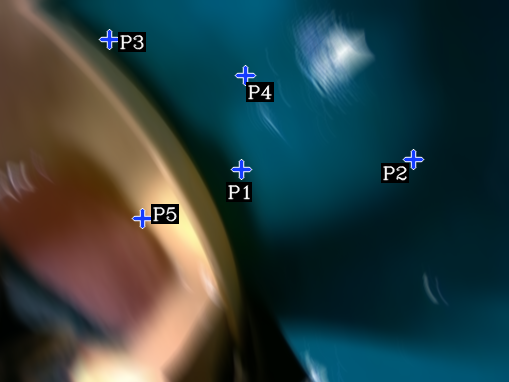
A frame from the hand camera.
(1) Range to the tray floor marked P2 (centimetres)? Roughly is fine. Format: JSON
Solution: {"result_cm": 7}
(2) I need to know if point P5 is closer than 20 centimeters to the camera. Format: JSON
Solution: {"result": true}
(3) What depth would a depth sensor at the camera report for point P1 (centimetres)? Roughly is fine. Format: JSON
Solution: {"result_cm": 8}
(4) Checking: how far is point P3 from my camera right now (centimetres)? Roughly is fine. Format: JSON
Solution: {"result_cm": 8}
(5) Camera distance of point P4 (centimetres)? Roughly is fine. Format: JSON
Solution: {"result_cm": 7}
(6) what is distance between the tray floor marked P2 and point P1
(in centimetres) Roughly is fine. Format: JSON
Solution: {"result_cm": 4}
